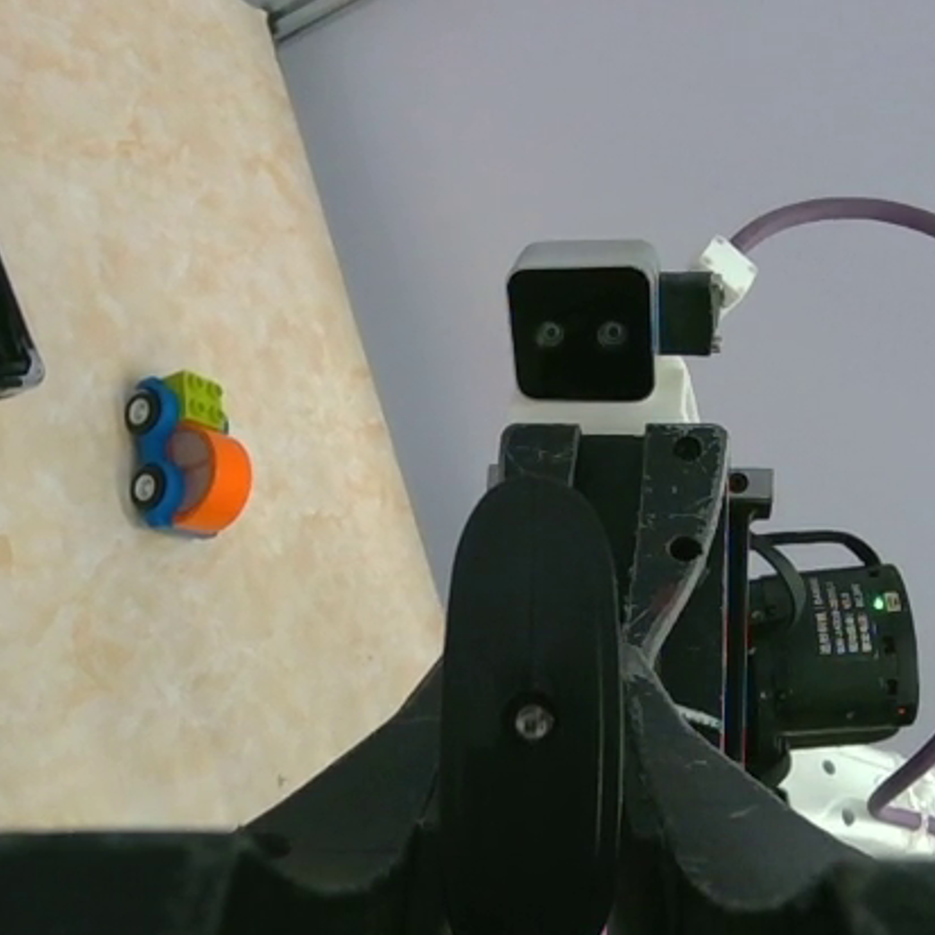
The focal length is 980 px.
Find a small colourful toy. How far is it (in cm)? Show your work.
Position in the image: (189, 458)
Endpoints: (183, 372), (193, 534)
Apparent span = sqrt((193 - 183)^2 + (534 - 372)^2) = 162 px
Physical span ≈ 10.1 cm
Depth = focal length * physical span / apparent span = 980 * 10.1 / 162 = 61.1 cm
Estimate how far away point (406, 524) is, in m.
0.874
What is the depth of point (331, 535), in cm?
76.3
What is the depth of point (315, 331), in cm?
81.2
